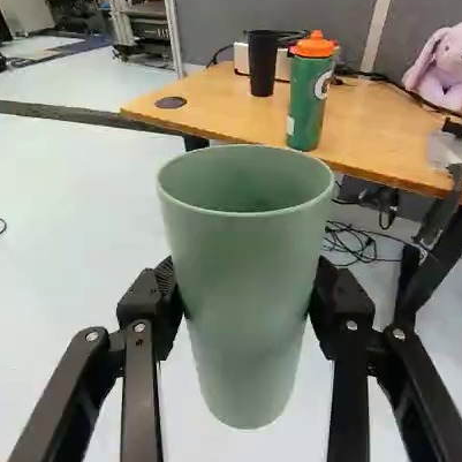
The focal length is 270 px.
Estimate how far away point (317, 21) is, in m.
0.98
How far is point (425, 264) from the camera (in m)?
0.85
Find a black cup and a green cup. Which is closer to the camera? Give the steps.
Black cup: at (262, 39), depth ≈ 73.4 cm
Green cup: at (249, 234), depth ≈ 9.9 cm
Depths: 9.9 < 73.4
Closer to the camera: green cup
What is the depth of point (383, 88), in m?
0.90
